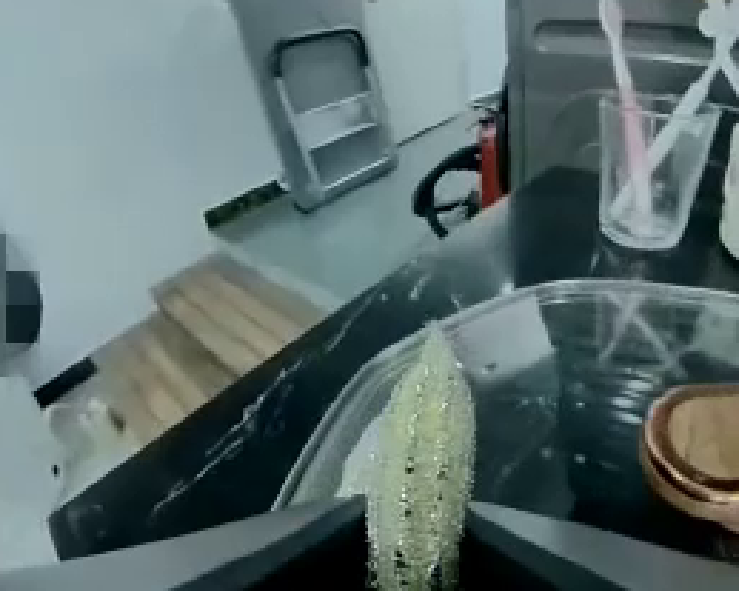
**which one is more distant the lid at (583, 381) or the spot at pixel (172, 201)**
I'd go with the spot at pixel (172, 201).

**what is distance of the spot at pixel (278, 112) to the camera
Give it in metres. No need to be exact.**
About 1.64 m.

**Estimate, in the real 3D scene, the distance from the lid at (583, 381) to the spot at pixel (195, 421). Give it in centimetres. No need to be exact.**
~20 cm

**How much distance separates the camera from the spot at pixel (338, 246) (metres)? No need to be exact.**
1.65 m, roughly.

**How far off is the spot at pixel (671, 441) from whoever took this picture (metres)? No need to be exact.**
It's roughly 0.09 m from the lens.

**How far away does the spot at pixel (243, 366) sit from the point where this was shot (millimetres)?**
Estimated at 1291 mm.

